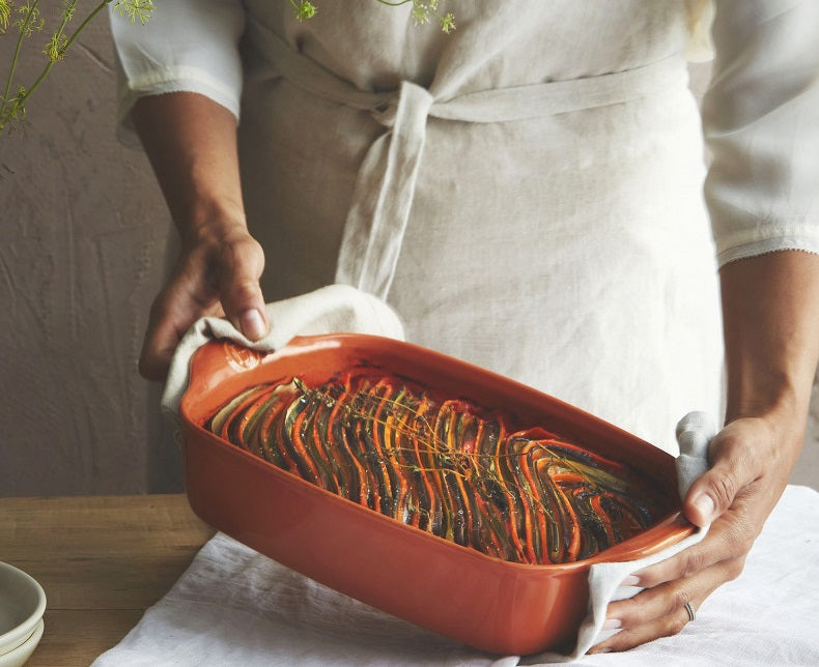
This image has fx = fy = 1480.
How big is the depth gap between the spot at column 143, row 518 and the folded cloth @ column 619, row 572? Measure in feet. No need to be exact.
1
i need the depth for the glazed ceramic dish @ column 380, row 538
Measure in feet. No need to be exact.
3
what is distance of the spot at column 577, row 364 to the camera
Measure in feet. No need to be exact.
4
How far away does the spot at column 618, row 103 sit from the point where this was shot? Measure in feet. No need to be exact.
4
The spot at column 589, row 289 is how far from the camera? Measure in feet. No need to be exact.
4
Straight-line distance, the spot at column 618, row 103 to the folded cloth @ column 619, row 572? Measure in feet. No need to be exact.
2
